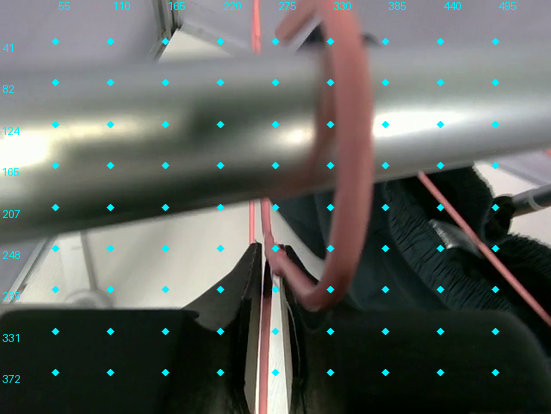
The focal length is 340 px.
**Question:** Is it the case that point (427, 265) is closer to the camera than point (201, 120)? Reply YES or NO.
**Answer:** NO

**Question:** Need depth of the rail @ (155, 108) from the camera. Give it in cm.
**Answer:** Approximately 6.7 cm.

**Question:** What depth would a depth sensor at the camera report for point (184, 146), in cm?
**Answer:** Looks like 6.9 cm.

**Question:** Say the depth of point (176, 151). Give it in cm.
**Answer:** It's about 6.8 cm away.

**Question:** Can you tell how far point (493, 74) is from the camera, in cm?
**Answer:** The camera is 8.3 cm from point (493, 74).

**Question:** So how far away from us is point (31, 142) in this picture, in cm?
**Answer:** 6.2 cm from the camera.

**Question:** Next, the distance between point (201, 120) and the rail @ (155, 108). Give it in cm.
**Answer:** They're about 0.9 cm apart.

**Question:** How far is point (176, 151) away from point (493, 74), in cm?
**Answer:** Estimated: 8.0 cm.

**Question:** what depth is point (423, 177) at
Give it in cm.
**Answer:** It's roughly 28.8 cm from the lens.

